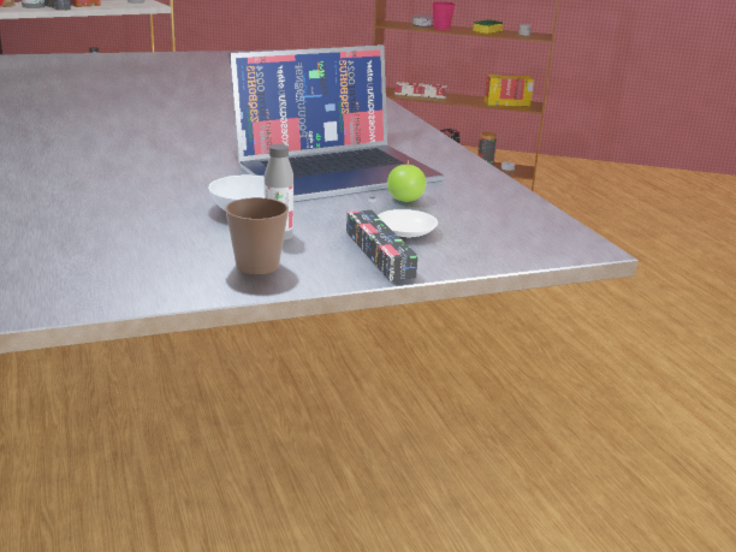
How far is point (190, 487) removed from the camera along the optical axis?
1.943m

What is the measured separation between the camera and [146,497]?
190.6 centimetres

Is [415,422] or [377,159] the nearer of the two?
[377,159]

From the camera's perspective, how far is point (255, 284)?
119.1cm

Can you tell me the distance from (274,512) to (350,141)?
0.829 meters

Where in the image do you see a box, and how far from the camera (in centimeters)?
(381, 245), 124.4 centimeters

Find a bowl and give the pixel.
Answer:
(409, 223)

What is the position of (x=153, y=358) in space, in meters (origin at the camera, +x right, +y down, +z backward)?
(-0.618, 0.239, -2.448)

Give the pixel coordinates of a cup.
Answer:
[256,235]

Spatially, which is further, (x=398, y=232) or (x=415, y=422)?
(x=415, y=422)

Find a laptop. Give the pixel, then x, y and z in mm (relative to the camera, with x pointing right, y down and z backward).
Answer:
[318, 118], at (-101, -319, -1721)

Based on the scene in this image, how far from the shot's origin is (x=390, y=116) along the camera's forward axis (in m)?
2.084

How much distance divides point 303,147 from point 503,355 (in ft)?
3.663

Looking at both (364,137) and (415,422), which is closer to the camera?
(364,137)

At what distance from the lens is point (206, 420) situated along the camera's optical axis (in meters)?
2.185

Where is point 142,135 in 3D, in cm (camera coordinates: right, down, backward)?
(-48.7, -30.4, -183.4)

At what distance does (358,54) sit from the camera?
1.734 meters

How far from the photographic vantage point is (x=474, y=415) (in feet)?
7.422

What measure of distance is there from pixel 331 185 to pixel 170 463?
2.846ft

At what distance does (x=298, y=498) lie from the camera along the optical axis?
1927mm

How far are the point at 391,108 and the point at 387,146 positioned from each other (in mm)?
378
